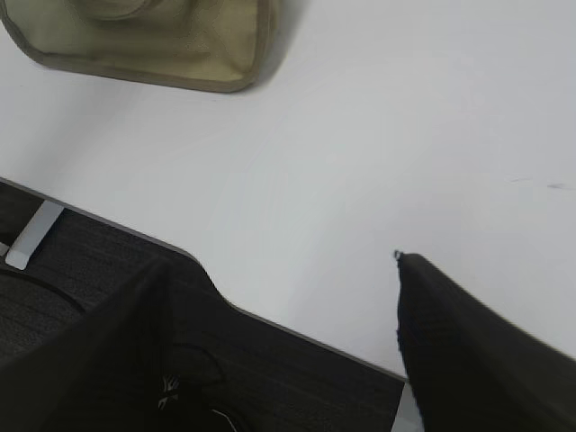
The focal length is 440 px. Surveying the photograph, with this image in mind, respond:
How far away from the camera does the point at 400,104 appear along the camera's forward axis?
0.385m

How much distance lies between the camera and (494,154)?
359mm

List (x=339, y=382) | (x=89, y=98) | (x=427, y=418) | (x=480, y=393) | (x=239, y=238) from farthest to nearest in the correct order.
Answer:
(x=339, y=382)
(x=89, y=98)
(x=239, y=238)
(x=427, y=418)
(x=480, y=393)

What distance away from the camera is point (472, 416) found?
0.253ft

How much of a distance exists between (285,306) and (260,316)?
1.9cm

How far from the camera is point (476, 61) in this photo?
401mm

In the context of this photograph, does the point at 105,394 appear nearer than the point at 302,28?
Yes

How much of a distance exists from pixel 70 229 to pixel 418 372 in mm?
1163

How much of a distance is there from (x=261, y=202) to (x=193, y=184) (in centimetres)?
5.9

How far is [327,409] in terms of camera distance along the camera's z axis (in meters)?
0.879

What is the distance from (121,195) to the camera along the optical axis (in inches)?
14.19

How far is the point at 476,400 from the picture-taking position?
7.5 cm

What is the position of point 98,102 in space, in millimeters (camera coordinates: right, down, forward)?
(-174, -88, 403)

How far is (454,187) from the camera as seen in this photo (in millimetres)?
349

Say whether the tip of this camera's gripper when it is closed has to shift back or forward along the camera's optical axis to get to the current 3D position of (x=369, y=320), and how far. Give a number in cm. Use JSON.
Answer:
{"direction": "forward", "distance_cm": 18.7}

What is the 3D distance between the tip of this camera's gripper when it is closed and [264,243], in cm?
21.7

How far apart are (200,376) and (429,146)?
75.5cm

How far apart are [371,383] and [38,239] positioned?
841 millimetres

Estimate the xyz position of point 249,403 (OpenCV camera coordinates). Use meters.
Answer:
(-0.081, 0.410, 0.892)

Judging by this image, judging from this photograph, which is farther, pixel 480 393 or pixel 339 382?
pixel 339 382

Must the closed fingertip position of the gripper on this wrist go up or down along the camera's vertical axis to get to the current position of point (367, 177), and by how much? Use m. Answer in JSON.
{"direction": "up", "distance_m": 0.043}

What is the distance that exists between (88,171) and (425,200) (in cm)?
27.7

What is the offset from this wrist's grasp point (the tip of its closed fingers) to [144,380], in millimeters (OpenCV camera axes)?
(-31, 14, -23)

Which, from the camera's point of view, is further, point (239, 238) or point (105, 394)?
point (239, 238)

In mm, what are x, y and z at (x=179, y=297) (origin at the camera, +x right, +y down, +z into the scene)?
(-249, 221, 998)

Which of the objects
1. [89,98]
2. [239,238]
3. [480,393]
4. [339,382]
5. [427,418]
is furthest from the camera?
[339,382]

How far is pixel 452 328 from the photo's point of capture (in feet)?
0.278
